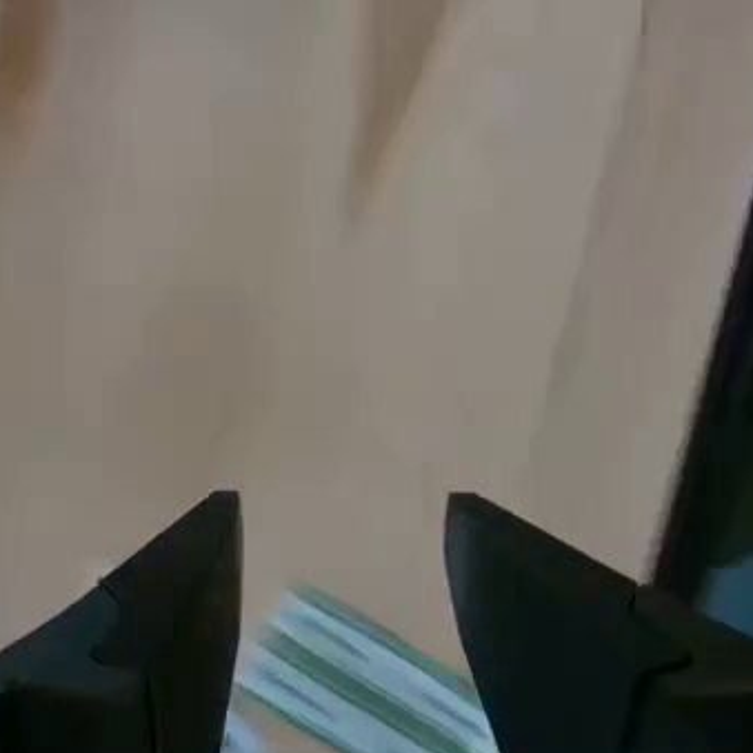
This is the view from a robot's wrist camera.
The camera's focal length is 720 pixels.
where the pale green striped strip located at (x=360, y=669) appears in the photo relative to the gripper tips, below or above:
Below.
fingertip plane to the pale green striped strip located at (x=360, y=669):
8.5 centimetres.
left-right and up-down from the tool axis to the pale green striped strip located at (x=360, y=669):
1.3 centimetres right; 9.8 centimetres down.
